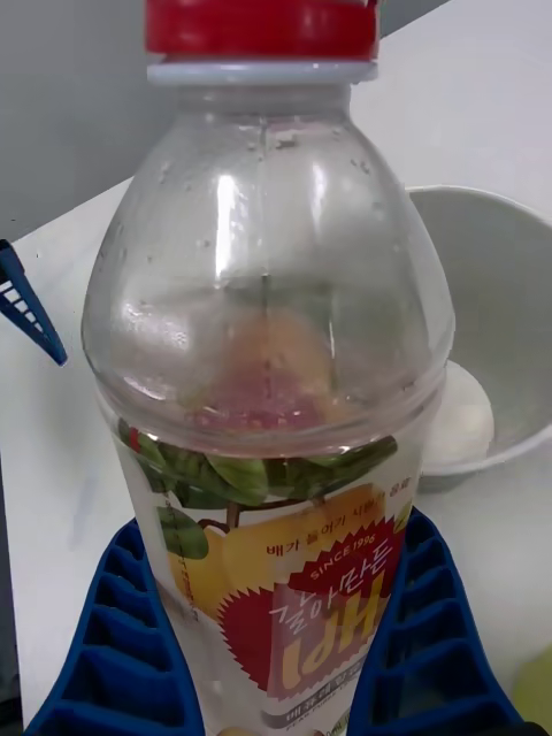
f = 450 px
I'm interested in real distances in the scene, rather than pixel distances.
Q1. How long would a straight line from the point at (472, 323) to the point at (483, 398) be?
A1. Around 3.8 in

Q2. How far is the point at (472, 323) from where the picture was taken?
A2. Around 16.3 in

Q3. I'd like the distance from the camera to the point at (90, 475).
A3. Around 21.7 in

